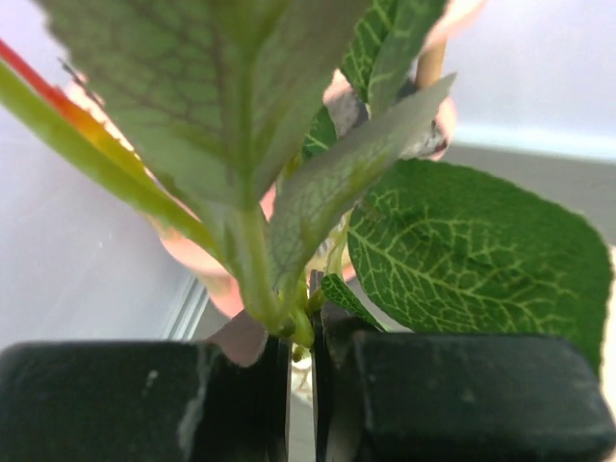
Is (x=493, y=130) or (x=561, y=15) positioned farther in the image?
(x=493, y=130)

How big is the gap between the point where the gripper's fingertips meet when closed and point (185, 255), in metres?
0.288

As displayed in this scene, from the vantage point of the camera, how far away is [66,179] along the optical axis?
1.295 feet

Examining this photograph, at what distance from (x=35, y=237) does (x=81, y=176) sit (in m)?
0.080

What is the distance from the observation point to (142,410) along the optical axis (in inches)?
1.20

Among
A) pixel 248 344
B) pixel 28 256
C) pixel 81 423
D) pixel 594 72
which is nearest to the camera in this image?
pixel 81 423

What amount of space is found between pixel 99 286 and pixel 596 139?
80.0 cm

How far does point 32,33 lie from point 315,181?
15.30 inches

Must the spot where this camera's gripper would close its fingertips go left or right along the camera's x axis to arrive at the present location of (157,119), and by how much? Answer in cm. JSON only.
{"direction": "left", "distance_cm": 1.9}

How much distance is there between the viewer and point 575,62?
54.5 cm

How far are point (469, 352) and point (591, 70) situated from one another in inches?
27.46

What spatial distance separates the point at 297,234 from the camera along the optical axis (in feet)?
0.279

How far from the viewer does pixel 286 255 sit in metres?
0.086

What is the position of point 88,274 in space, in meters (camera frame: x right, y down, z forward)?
(-0.263, 0.050, 0.447)

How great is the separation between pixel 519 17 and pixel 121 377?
0.654 m

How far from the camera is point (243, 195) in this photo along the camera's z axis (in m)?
0.069

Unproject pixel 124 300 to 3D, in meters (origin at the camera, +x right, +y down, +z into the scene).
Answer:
(-0.252, 0.092, 0.513)

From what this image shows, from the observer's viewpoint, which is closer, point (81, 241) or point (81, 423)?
point (81, 423)

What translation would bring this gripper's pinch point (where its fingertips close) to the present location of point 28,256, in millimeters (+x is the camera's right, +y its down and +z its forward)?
(-276, 5, 222)

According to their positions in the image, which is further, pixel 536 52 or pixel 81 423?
pixel 536 52

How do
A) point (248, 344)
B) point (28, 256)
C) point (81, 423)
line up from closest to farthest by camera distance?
point (81, 423) → point (248, 344) → point (28, 256)

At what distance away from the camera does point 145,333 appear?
1.856 ft

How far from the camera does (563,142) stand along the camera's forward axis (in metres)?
0.649

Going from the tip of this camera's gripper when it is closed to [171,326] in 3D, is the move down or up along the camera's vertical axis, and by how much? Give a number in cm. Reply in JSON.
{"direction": "down", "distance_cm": 12.8}

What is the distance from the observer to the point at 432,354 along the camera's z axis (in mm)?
34

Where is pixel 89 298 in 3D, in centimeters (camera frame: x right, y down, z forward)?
(-26.6, 8.0, 45.5)

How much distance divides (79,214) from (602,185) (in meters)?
0.749
